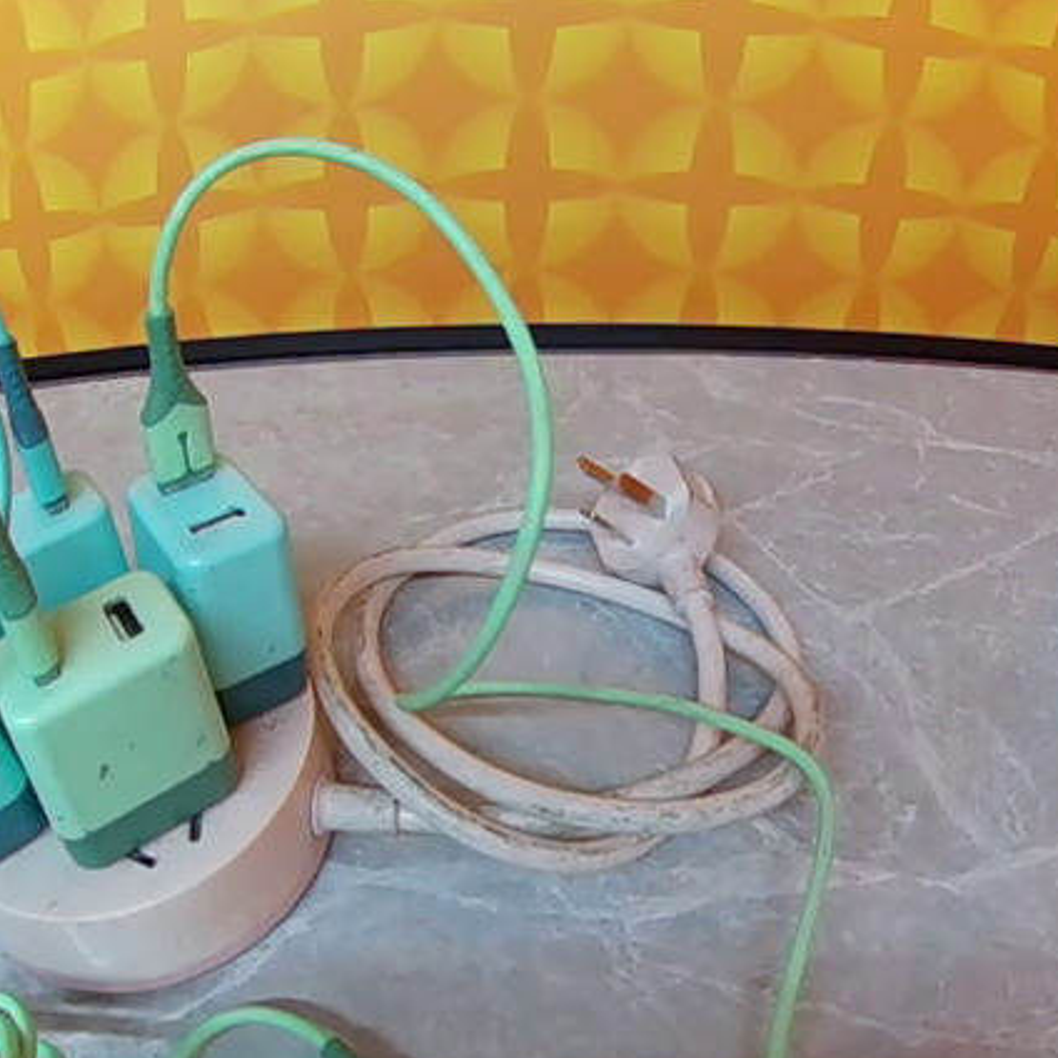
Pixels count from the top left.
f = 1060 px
[request] For a time-of-flight sensor at the lens, would the white plug at (652, 520) or the teal plug at (210, 537) return its echo earlier? Select the white plug at (652, 520) or the teal plug at (210, 537).
A. the teal plug
B. the white plug
[reply] A
[request] Reading this image like a line of Arabic text, which would you reach first, the white plug at (652, 520) or the teal plug at (210, 537)?
A. the white plug
B. the teal plug
[reply] A
[request] Looking at this photo, which side of the teal plug at (210, 537) holds the white plug at (652, 520), right or left?
A. left
B. right
[reply] B
